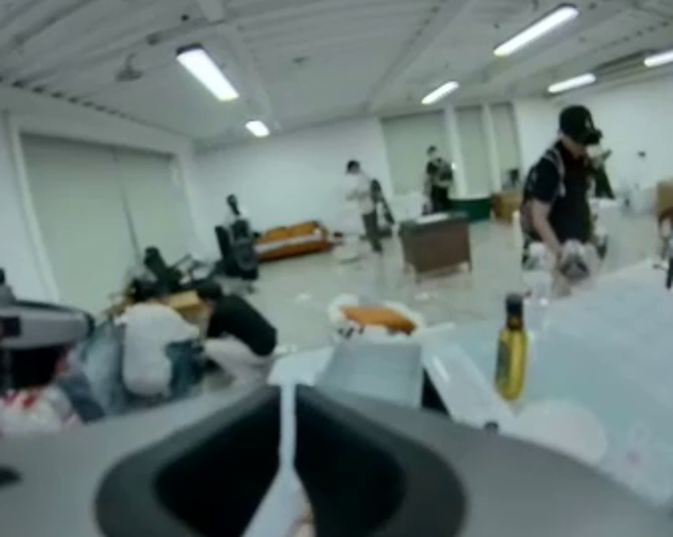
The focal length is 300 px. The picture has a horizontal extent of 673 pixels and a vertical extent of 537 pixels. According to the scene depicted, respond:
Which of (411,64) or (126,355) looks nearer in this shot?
(126,355)

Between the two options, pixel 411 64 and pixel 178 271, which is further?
pixel 178 271

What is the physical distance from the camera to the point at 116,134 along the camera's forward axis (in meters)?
2.99

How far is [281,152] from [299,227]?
5.265ft

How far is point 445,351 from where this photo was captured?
2.010 feet

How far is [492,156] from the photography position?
5.82m

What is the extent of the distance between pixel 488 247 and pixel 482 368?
4.32 metres

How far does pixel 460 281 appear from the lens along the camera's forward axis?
3543 mm

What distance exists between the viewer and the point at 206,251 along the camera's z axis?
5781mm

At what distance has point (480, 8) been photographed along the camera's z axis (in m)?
2.26

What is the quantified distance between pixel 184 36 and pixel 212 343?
8.103 ft

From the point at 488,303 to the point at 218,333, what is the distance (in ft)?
8.39

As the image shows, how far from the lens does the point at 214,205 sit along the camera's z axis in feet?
19.06

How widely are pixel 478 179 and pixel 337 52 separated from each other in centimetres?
439.3

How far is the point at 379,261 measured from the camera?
188.14 inches

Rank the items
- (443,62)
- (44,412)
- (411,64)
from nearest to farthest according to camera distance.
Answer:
(44,412)
(411,64)
(443,62)

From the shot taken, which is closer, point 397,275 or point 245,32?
point 245,32

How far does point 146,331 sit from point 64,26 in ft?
7.54

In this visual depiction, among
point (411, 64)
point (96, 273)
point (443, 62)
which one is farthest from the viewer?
point (443, 62)

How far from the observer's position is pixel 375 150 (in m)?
5.91

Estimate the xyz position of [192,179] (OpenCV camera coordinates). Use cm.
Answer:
(-288.1, -177.6, 538.0)

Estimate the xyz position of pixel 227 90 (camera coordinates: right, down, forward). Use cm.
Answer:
(-99.3, -169.5, 241.3)

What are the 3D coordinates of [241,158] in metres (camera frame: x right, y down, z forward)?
(-1.902, -2.266, 5.633)
